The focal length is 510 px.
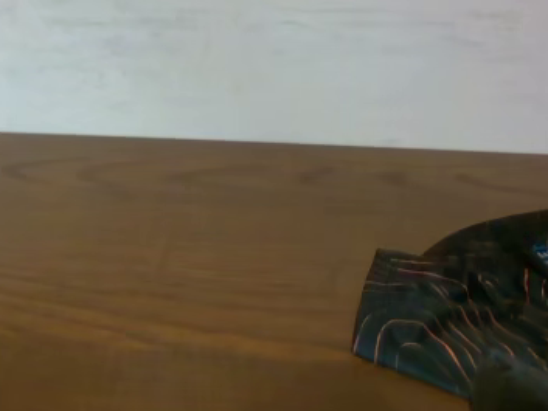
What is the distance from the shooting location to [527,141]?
607 mm

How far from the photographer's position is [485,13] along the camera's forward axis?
539 mm

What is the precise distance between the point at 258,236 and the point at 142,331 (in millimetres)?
143

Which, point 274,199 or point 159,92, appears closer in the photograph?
point 274,199

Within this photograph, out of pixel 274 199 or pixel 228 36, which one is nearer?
pixel 274 199

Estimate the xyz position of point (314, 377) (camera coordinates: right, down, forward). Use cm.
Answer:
(2.4, 10.5, 31.0)

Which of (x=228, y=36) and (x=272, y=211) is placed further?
(x=228, y=36)

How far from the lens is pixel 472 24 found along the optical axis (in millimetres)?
543

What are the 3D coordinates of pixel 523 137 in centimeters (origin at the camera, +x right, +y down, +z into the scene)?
(28.2, -7.8, 60.5)

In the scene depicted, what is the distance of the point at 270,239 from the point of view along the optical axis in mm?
436

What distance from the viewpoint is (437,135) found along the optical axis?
0.604 metres

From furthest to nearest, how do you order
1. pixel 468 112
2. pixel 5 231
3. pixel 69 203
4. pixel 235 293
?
pixel 468 112 > pixel 69 203 > pixel 5 231 > pixel 235 293

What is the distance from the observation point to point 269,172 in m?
0.544

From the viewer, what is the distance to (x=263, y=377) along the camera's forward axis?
1.010 feet

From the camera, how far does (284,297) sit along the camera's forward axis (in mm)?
372

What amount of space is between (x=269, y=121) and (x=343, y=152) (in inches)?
3.68

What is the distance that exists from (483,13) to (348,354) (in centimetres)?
39.6

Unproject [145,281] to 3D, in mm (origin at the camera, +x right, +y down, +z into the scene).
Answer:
(-100, 58, 379)

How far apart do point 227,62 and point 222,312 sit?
315 millimetres

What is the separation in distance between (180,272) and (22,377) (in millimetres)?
138

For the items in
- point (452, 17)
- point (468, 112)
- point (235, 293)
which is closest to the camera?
point (235, 293)

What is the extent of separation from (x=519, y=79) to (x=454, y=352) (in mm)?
369

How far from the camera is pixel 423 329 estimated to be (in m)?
0.335
